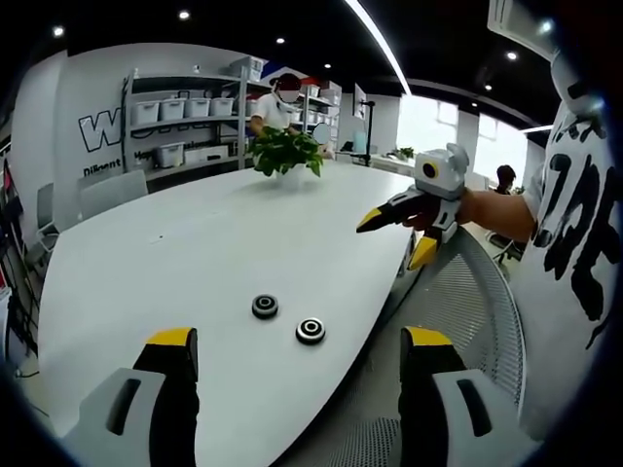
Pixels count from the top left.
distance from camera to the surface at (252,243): 20.2in
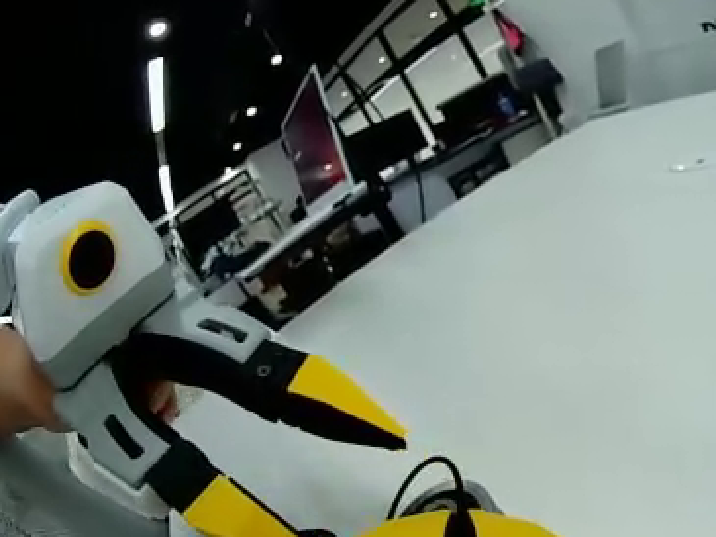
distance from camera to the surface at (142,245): 6.5in
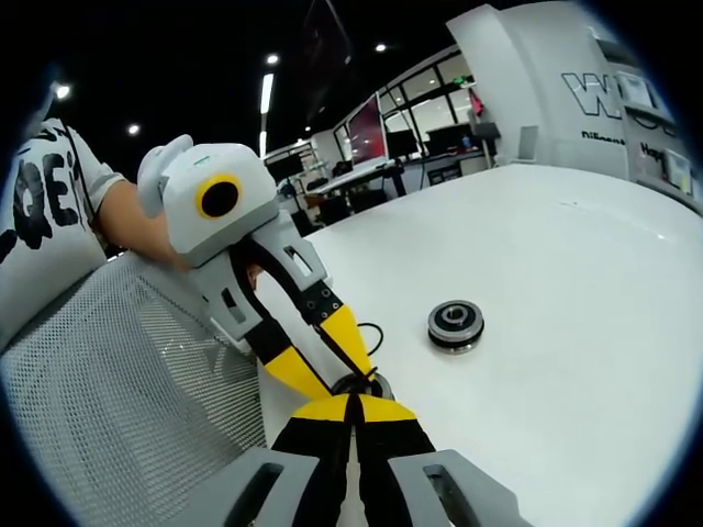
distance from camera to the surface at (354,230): 20.1in
